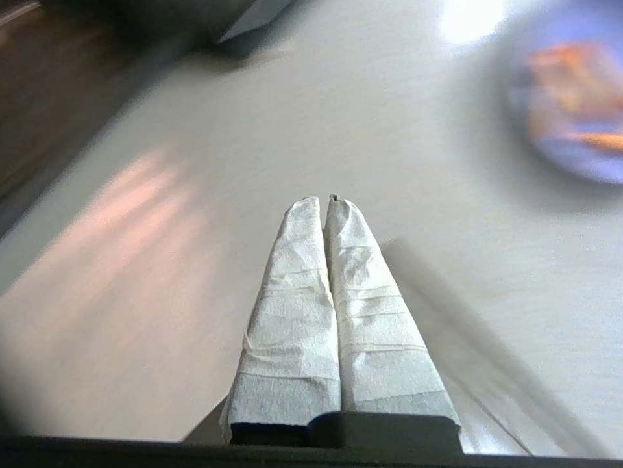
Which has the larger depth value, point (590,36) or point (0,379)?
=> point (590,36)
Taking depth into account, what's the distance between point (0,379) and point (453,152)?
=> 0.479 m
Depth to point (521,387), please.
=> 0.385 m
